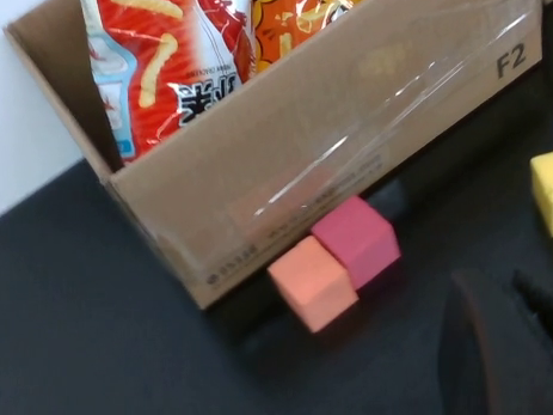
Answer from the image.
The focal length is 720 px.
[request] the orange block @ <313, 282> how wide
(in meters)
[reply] 0.041 m.
